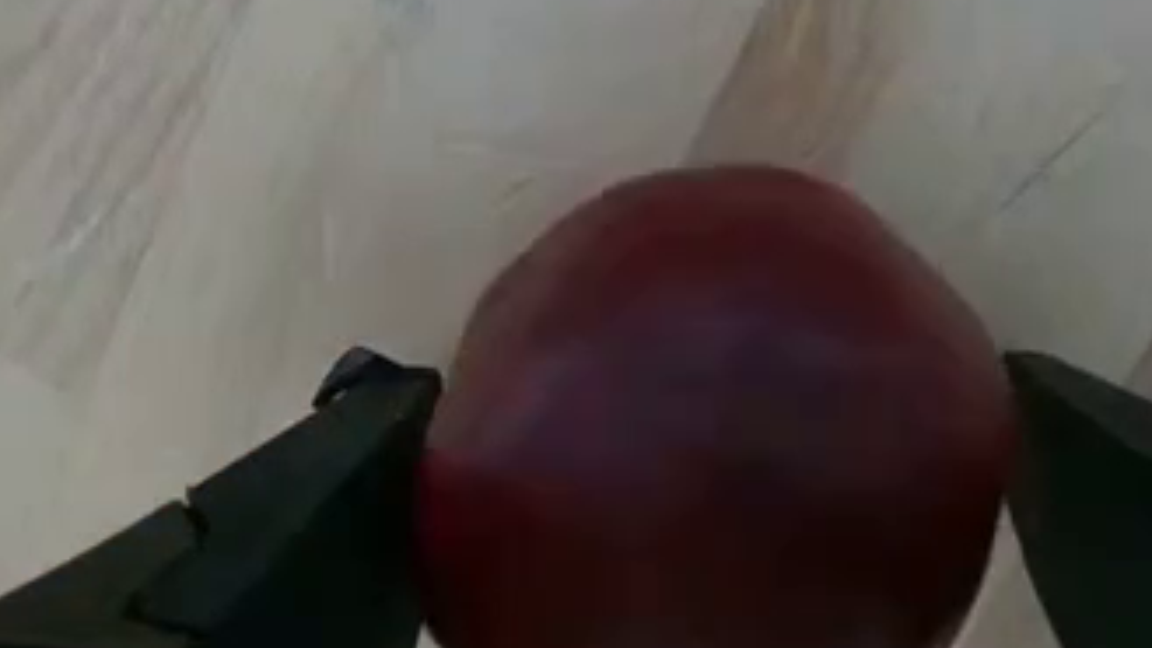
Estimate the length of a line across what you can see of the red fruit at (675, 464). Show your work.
True size ≈ 4.3 cm
Endpoints: (448, 389), (983, 567)
Size in pixels = √((983 − 448)² + (567 − 389)²) = 564 px
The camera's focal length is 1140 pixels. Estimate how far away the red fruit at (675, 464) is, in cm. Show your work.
Depth = focal length × true size / size in pixels = 1140 × 4.3 / 564 = 8.7 cm
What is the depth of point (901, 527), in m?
0.081
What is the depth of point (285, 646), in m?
0.068
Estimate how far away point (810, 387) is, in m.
0.081
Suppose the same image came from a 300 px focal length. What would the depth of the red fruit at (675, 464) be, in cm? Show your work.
Depth = focal length × true size / size in pixels = 300 × 4.3 / 564 = 2.3 cm
